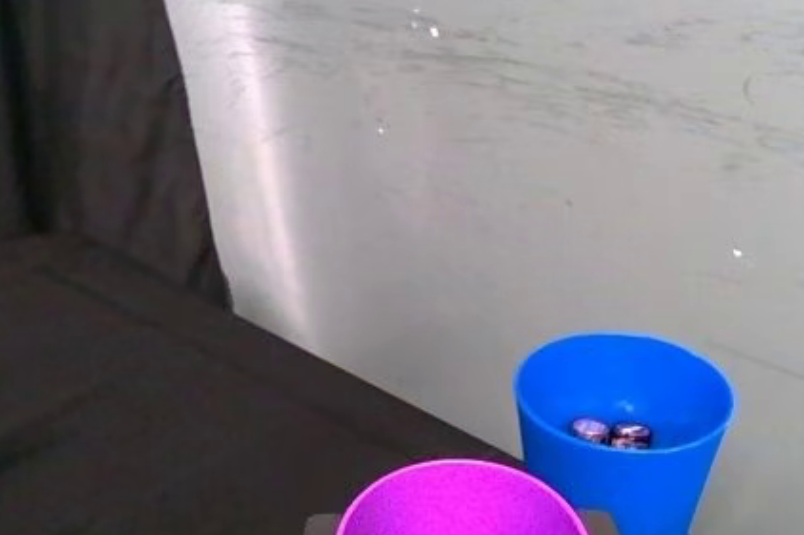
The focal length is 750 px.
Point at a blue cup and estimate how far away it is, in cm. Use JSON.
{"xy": [654, 499], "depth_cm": 20.5}
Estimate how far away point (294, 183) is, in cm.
99.8
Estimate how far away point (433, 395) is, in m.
0.964
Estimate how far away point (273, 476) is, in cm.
45.5
